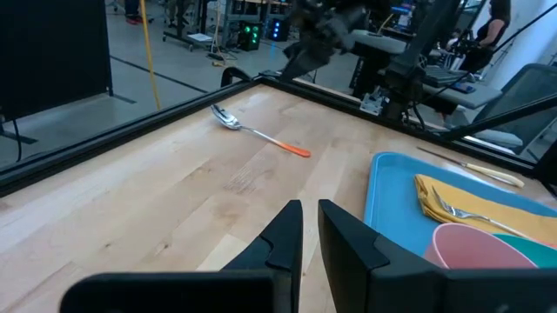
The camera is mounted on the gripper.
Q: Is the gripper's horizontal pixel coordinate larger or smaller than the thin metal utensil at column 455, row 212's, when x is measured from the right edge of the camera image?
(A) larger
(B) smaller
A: (A)
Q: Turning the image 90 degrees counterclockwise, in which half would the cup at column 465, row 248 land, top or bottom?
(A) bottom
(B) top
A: (B)
